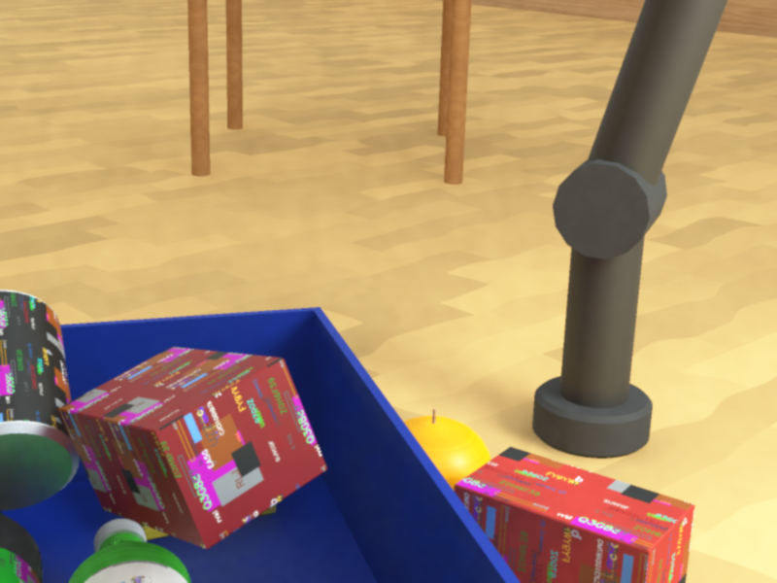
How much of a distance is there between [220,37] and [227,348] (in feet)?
9.181

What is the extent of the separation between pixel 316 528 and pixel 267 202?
2.947 ft

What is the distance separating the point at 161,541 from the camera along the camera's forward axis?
76.8 centimetres

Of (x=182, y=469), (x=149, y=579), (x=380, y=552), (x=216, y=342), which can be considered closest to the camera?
(x=182, y=469)

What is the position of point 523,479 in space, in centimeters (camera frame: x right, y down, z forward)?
(7.9, 10.9, 69.1)

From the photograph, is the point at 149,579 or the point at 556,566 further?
the point at 556,566

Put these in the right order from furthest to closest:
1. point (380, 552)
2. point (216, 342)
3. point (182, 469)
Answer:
point (216, 342) > point (380, 552) > point (182, 469)

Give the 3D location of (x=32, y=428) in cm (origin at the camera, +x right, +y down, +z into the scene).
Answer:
(-18.8, 7.3, 62.8)

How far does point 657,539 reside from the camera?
0.630 metres

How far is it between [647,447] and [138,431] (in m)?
0.492

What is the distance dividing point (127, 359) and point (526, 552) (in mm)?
319

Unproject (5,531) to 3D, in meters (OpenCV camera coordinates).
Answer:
(-0.206, 0.129, 0.639)

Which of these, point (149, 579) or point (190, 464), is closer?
point (190, 464)

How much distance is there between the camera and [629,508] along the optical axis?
2.171 ft

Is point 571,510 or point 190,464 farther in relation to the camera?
point 571,510

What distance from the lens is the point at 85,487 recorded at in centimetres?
83.5

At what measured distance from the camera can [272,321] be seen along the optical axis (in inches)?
33.29

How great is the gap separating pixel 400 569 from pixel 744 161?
1.496 m

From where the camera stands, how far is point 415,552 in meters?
0.647

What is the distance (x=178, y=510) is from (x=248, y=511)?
0.033 metres

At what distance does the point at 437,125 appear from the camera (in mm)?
2232

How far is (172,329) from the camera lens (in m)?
0.826

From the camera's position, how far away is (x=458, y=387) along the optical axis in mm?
1034
